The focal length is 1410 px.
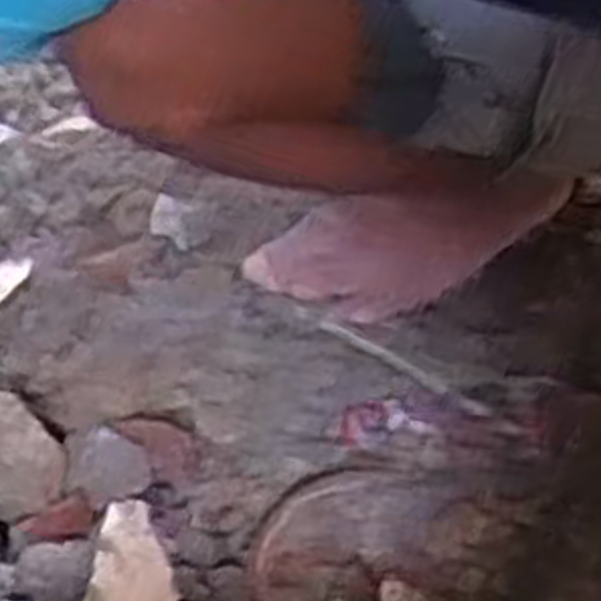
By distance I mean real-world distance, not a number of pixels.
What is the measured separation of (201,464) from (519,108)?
0.341m

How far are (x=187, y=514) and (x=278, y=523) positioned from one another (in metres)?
0.081

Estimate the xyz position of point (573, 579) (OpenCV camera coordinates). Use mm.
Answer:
(183, 189, 970)

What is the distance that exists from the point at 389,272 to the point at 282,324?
9.7 centimetres

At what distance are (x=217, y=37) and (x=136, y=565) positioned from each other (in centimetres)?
38.4

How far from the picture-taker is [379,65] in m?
0.858

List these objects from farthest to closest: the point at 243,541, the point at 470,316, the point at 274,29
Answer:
1. the point at 470,316
2. the point at 243,541
3. the point at 274,29

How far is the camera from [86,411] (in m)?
1.085

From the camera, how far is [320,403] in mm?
1083

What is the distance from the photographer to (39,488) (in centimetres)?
102.7

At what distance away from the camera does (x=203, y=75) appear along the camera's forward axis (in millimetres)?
824

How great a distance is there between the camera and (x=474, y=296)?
3.782ft

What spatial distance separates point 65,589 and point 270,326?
28.7 centimetres

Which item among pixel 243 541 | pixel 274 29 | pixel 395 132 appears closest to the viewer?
pixel 274 29

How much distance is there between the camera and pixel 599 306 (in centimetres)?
115.3

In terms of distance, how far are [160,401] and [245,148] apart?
0.909 feet

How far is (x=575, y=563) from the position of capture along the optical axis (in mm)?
978

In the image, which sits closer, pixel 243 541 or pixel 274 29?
pixel 274 29

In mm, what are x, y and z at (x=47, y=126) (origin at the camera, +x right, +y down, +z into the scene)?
(-225, -155, 1243)

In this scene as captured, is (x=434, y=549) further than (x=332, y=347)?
No

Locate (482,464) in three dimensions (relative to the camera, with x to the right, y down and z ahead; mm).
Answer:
(132, 120, 1044)

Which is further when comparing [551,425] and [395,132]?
[551,425]

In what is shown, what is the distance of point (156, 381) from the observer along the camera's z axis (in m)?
1.102
